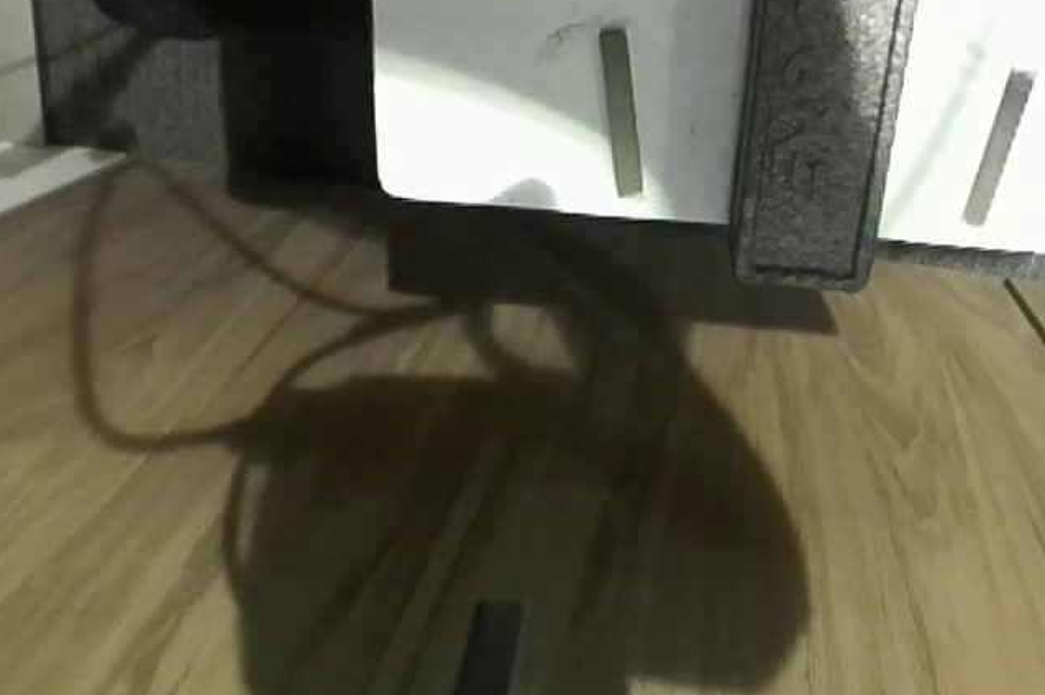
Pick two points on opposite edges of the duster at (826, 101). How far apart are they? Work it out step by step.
Actual size ~ 5.3 cm
Endpoints: (744, 93), (896, 109)
Size in pixels = sqrt((896 - 744)**2 + (109 - 93)**2) = 153 px
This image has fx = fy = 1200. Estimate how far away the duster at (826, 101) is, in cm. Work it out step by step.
Depth = focal length * actual size / size in pixels = 1200 * 5.3 / 153 = 41.6 cm
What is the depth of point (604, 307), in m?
1.010
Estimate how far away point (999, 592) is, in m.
0.653
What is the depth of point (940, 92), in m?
0.421
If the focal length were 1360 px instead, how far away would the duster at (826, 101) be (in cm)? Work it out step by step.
Depth = focal length * actual size / size in pixels = 1360 * 5.3 / 153 = 47.1 cm
